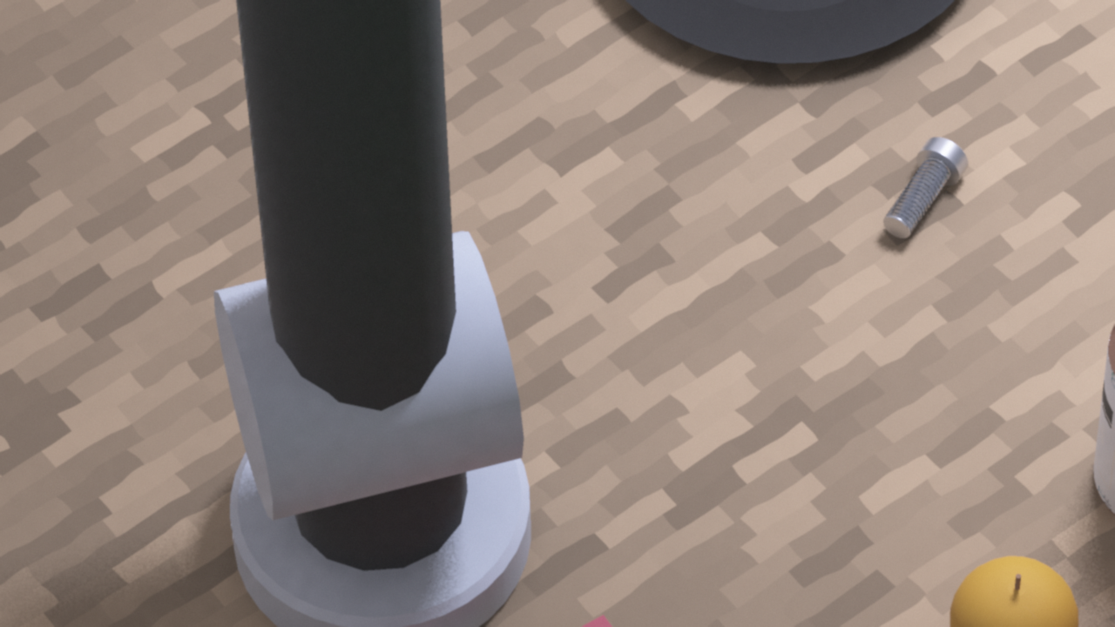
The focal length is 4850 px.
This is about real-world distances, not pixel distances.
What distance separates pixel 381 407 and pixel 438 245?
0.104m

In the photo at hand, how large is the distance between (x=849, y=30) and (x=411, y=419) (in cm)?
43.3

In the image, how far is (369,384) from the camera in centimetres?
217.0

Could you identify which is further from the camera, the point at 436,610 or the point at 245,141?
the point at 245,141

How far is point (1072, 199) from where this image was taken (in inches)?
96.90

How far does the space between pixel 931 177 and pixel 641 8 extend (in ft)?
0.605

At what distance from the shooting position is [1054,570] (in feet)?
7.488

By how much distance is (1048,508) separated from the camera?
235.1cm

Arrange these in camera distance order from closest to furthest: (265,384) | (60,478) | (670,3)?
(265,384) < (60,478) < (670,3)

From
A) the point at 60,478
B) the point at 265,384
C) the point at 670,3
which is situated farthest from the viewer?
the point at 670,3

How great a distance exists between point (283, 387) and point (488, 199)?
1.039 feet

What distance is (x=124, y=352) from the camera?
2418 millimetres

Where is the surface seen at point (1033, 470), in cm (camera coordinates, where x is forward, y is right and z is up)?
(236.4, 23.2, -7.7)

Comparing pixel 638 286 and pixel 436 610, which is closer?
pixel 436 610

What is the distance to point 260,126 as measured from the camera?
2.040 meters

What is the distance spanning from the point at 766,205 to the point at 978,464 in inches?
7.46

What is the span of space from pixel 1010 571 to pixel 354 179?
412mm

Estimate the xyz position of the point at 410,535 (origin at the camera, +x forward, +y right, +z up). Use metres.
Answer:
(2.279, -0.069, -0.104)

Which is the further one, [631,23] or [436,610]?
[631,23]

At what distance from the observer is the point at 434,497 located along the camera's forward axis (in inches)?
89.19

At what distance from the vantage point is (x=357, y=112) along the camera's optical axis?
2000 mm

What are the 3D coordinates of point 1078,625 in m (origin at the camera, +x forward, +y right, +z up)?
(2.311, 0.248, -0.149)

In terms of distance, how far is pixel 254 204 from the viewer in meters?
2.471
